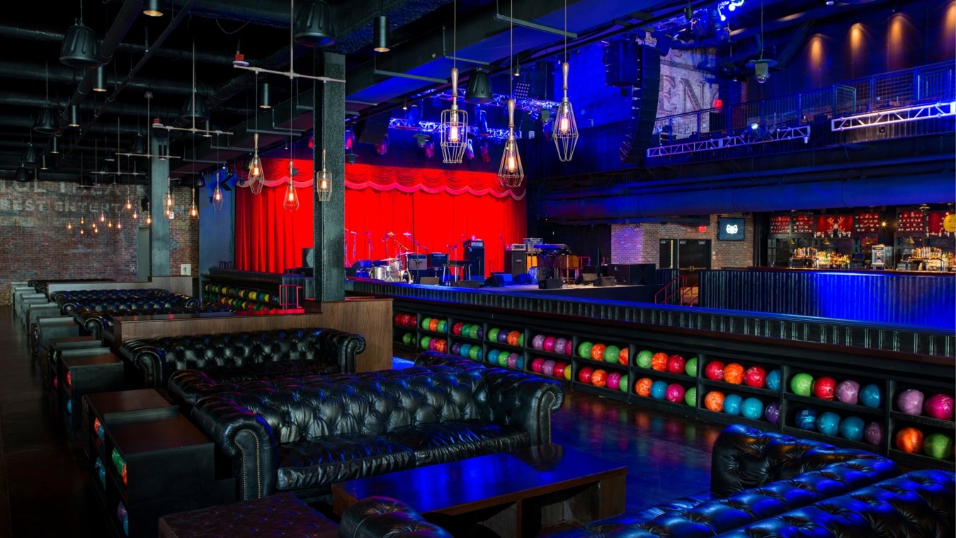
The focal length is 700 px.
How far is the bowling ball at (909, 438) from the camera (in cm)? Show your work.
Endpoints: (894, 440), (923, 440)
Physical size ≈ 18.7 cm
Size in the image = 923 - 894 = 29 px
Distance = focal length × physical size / size in the image = 700 × 18.7 / 29 = 451.4 cm
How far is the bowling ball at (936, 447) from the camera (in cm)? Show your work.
Endpoints: (923, 446), (953, 446)
Physical size ≈ 19.1 cm
Size in the image = 953 - 923 = 30 px
Distance = focal length × physical size / size in the image = 700 × 19.1 / 30 = 445.7 cm
